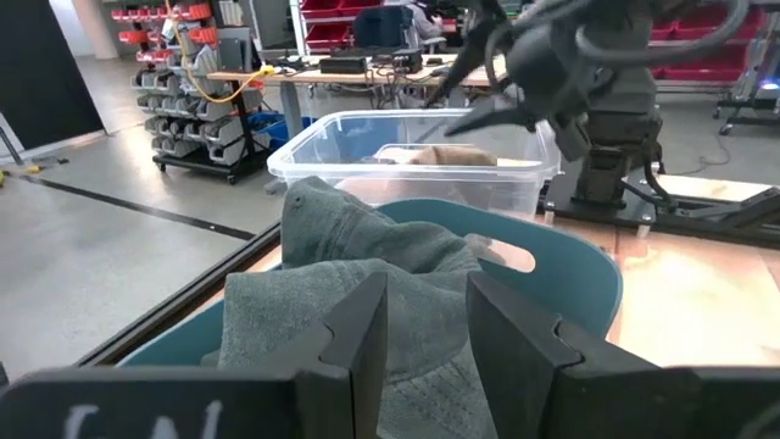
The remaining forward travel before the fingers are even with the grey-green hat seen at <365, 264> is 6.7 cm.
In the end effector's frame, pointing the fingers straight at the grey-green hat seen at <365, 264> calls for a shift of 2.3 cm left and 2.4 cm down.
